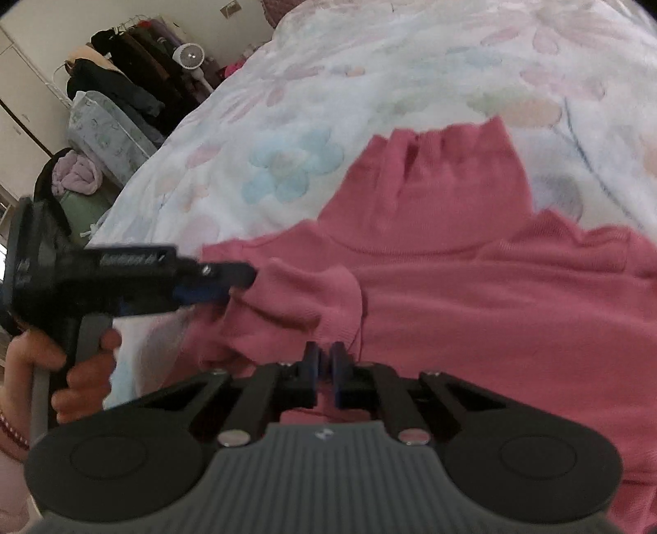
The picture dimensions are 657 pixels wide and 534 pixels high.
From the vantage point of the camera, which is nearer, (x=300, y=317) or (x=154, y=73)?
(x=300, y=317)

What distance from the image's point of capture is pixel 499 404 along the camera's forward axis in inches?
2.57

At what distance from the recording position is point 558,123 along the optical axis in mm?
182

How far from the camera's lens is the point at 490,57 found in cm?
28.0

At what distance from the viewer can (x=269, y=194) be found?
336 millimetres

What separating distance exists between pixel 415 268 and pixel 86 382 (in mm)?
235

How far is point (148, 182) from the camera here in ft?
2.08

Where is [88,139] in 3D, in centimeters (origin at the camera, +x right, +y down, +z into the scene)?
(-137.2, -80.8, 123.6)

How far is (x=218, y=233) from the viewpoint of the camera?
1.102ft

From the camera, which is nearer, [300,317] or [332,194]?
[300,317]

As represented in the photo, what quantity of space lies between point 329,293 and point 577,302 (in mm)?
141

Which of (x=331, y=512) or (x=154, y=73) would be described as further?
(x=154, y=73)

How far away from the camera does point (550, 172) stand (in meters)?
0.17

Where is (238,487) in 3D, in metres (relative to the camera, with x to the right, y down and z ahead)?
(-0.015, 0.036, 0.042)

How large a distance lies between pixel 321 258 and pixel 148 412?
0.597 feet

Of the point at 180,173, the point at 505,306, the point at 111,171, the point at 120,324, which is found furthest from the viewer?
the point at 111,171

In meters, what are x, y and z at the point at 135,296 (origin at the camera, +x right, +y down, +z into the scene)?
(-0.126, 0.013, 0.176)

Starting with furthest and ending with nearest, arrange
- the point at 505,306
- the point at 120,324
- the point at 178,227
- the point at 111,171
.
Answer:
the point at 111,171, the point at 178,227, the point at 120,324, the point at 505,306

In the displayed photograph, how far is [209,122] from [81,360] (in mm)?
712

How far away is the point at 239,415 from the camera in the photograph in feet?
0.21

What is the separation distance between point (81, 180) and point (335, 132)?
1.78 meters

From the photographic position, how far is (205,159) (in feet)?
1.70

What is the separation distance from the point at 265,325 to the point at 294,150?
0.854 ft
